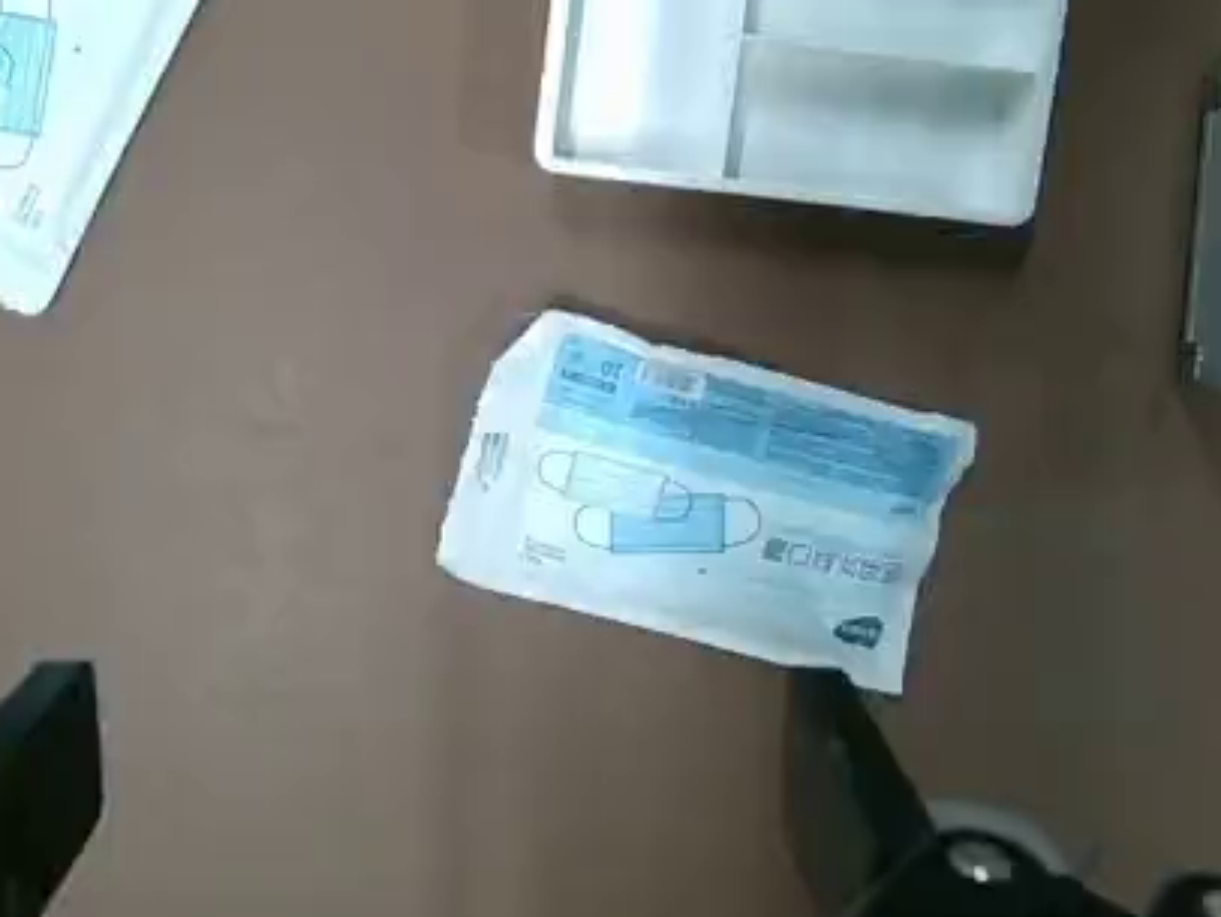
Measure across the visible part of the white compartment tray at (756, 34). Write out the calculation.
Actual size ~ 23.5 cm
Edges: (553, 11), (1054, 71)
Apparent size = sqrt((1054 - 553)**2 + (71 - 11)**2) = 505 px
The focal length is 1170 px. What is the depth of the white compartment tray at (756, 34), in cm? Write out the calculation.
Depth = focal length * actual size / apparent size = 1170 * 23.5 / 505 = 54.4 cm
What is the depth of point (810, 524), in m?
0.58
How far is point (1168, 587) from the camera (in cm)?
59.3
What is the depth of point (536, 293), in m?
0.58
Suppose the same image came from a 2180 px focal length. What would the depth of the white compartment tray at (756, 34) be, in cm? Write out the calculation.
Depth = focal length * actual size / apparent size = 2180 * 23.5 / 505 = 101.4 cm
